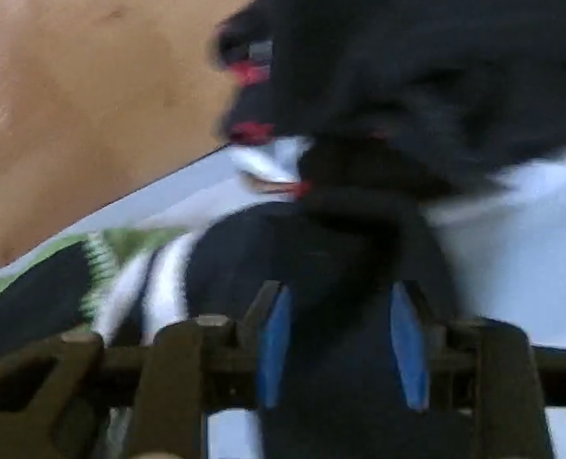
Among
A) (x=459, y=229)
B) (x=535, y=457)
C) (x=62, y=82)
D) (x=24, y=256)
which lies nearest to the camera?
(x=535, y=457)

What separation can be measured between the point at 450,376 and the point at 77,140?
1.558 feet

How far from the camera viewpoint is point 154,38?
451 mm

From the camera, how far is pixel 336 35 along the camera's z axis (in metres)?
0.257

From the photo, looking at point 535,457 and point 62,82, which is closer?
point 535,457

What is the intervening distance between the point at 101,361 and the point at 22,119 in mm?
466

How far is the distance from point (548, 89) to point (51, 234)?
475 millimetres

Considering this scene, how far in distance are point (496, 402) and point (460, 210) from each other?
207 millimetres

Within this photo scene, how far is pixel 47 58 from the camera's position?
1.508 feet

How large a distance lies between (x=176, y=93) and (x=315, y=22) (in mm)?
243

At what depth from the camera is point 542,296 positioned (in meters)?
0.216

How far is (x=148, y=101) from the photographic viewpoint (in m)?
0.484

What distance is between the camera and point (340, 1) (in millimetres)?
253

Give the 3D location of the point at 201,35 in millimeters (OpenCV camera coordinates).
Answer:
(-64, -148, 450)

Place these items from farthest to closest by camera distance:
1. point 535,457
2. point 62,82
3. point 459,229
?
1. point 62,82
2. point 459,229
3. point 535,457

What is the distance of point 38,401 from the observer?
0.072 metres

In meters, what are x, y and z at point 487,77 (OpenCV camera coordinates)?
(0.086, -0.063, 0.241)

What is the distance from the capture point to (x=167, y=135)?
1.645 ft

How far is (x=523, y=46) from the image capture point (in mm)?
233

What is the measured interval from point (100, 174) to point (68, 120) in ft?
0.188

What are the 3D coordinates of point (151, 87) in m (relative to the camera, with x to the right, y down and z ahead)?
(-0.107, -0.113, 0.476)
